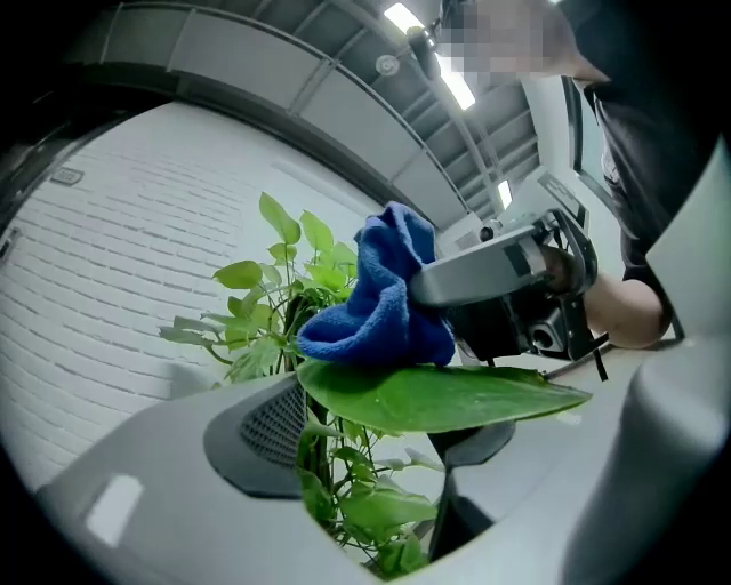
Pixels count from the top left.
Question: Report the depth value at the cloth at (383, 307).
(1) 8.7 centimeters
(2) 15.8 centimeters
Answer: (1)

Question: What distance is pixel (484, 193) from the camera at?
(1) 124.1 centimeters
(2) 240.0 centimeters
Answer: (2)

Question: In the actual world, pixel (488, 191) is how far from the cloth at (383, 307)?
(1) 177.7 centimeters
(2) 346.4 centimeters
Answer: (2)

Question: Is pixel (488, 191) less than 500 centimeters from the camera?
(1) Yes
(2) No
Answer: (1)

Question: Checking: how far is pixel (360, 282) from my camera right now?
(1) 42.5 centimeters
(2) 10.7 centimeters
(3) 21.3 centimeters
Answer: (2)

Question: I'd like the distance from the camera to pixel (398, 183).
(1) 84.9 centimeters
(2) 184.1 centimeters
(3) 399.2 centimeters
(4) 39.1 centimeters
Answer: (2)

